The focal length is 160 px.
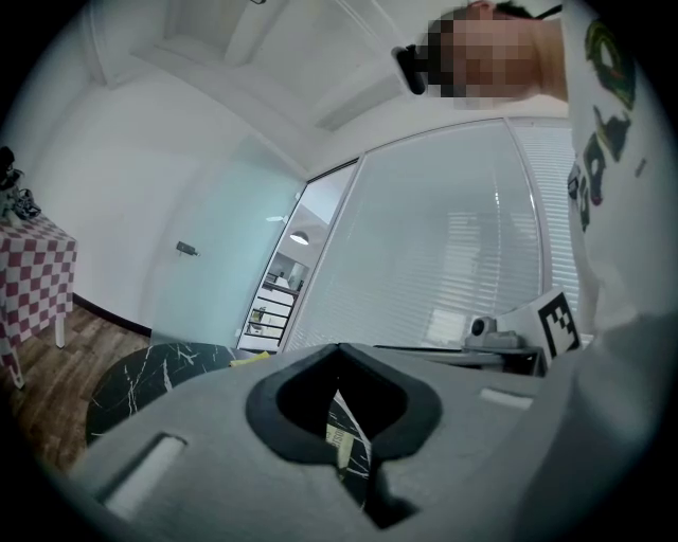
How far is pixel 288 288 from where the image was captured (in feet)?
7.566

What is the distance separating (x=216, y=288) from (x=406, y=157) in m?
1.995

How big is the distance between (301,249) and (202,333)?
5.780 feet

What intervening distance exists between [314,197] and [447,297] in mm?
2099

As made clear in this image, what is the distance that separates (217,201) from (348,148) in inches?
58.49

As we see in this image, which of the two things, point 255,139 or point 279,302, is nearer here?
point 255,139

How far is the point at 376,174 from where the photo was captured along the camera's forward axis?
103.8 centimetres

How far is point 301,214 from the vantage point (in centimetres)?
232.6

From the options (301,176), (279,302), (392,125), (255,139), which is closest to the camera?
(392,125)

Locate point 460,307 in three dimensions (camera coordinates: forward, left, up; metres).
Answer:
(0.467, -0.424, -0.142)

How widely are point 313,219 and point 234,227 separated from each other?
124.8 cm

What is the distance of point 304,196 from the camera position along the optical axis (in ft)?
6.568

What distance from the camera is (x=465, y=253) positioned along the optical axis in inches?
20.26

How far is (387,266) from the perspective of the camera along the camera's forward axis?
726mm

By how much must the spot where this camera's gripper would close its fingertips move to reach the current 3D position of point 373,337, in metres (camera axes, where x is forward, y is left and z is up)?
(0.522, -0.140, -0.244)

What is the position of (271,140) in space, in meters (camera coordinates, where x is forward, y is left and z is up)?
(1.542, 0.802, 1.532)

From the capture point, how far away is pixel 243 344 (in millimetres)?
1776

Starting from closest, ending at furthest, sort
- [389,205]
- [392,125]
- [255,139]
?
[389,205]
[392,125]
[255,139]

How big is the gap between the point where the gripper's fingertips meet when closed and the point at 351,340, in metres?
0.649

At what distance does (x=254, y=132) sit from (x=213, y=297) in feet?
6.110

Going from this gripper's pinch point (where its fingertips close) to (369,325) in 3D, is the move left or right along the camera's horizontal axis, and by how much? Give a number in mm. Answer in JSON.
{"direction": "right", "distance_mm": 127}

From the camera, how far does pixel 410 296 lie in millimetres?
601

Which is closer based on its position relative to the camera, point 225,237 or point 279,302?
point 225,237

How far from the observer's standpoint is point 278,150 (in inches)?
62.70

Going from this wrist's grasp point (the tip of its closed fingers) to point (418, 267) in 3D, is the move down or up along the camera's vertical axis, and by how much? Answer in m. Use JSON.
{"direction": "up", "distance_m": 0.052}

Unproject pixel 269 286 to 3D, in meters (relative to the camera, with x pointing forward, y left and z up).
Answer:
(2.078, 0.942, -0.268)

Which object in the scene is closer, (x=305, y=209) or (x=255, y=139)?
(x=255, y=139)
